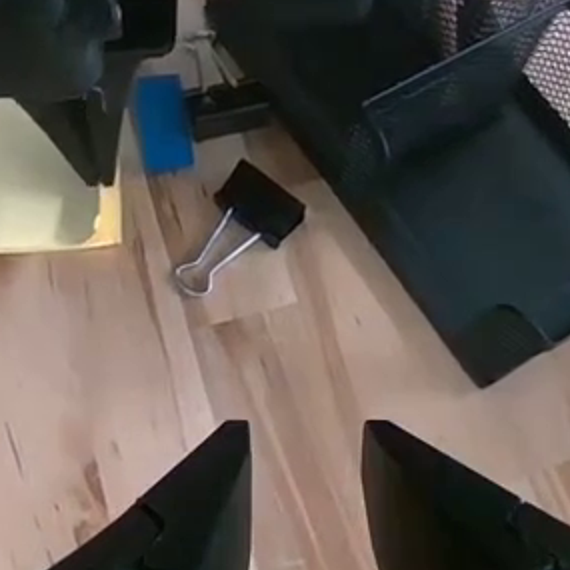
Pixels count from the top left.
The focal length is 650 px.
> Pushed sideways the long way to the frame's border, which border does the black organizer seen at <533, 183> hit, right or left?
Left
> Placing a thin print of this photo face up on a lightbox and looking down, which side would the blue block seen at <165, 133> appear on: right or left?
Left
